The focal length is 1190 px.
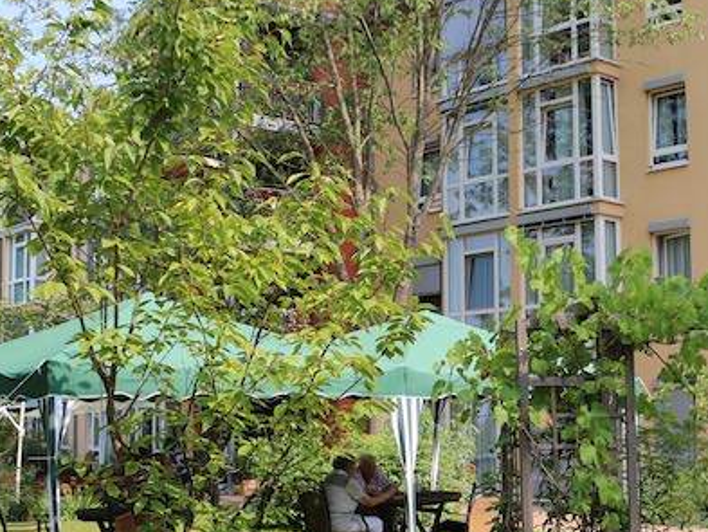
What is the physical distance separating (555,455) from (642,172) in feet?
56.1

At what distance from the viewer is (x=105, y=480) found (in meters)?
6.50

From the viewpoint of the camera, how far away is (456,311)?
25734 mm

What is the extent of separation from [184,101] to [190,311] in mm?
1185

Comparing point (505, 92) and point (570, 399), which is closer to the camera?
point (570, 399)

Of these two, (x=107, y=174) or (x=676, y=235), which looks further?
(x=676, y=235)

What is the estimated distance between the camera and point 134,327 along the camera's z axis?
6418mm

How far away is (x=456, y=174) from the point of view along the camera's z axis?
85.5ft

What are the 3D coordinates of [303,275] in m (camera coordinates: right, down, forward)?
(-0.30, 0.05, 7.32)

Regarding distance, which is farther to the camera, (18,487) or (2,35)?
(18,487)

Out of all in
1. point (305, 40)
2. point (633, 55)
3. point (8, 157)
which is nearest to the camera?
point (8, 157)

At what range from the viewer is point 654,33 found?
65.5ft

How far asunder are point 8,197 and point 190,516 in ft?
6.52

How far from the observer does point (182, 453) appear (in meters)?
7.27

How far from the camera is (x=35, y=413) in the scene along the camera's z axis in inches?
970

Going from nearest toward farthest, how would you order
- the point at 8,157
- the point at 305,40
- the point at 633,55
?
the point at 8,157
the point at 305,40
the point at 633,55

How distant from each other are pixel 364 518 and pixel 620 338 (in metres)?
7.08

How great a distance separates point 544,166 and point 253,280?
1819 centimetres

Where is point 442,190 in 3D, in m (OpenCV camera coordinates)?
(1.95, -1.67, 26.31)

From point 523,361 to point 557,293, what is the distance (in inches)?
15.9

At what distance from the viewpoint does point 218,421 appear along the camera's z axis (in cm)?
687

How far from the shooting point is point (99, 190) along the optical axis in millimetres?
6115

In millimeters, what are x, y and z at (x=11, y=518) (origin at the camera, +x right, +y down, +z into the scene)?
(-5780, 4286, 20957)
